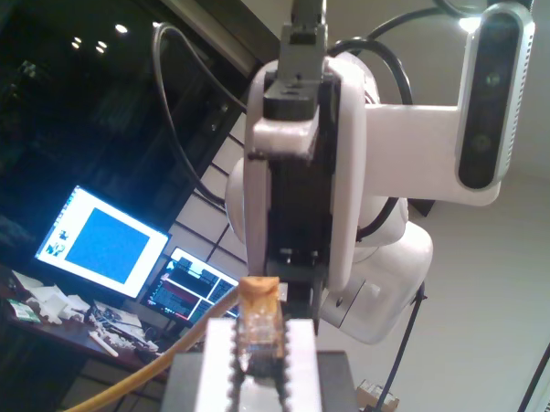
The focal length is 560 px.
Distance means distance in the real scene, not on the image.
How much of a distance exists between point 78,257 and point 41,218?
0.95 meters

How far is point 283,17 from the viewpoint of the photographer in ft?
10.87

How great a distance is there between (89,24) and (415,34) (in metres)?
1.84

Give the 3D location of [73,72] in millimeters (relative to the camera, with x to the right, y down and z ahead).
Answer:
(-1157, -765, 3218)

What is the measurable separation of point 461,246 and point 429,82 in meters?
1.13

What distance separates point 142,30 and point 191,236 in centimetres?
131.7

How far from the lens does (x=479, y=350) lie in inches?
127.32

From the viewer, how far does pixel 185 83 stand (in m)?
3.63

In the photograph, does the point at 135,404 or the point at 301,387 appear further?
the point at 135,404

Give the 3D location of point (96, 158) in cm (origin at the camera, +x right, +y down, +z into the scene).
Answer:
(-106.2, -28.2, 332.0)

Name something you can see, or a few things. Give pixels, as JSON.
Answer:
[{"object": "clear plug", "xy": [258, 327]}]

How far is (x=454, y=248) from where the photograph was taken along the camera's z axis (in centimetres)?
369.8

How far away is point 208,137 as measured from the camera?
3.76 metres

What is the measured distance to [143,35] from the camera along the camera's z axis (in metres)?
3.44

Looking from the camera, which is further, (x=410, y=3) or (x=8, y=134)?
(x=8, y=134)

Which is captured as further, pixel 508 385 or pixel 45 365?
pixel 508 385

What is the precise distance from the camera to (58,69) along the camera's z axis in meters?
3.17

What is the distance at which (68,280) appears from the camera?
243.7cm
